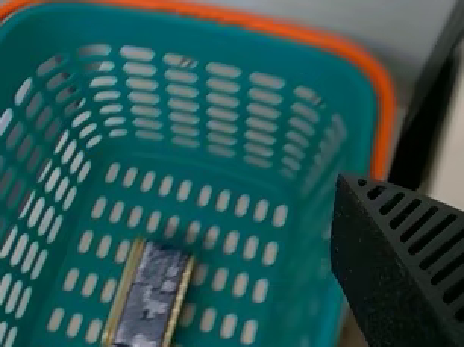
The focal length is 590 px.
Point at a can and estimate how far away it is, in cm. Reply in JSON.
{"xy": [150, 305], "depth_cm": 46.8}
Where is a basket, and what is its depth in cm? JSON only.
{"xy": [159, 9], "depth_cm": 42.5}
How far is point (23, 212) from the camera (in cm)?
47.5
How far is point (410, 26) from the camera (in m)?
0.55
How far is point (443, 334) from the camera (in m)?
0.08
